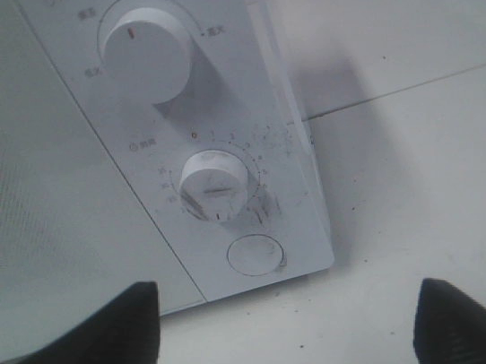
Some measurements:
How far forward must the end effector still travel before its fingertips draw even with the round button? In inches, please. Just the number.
5.8
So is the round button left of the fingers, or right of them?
left
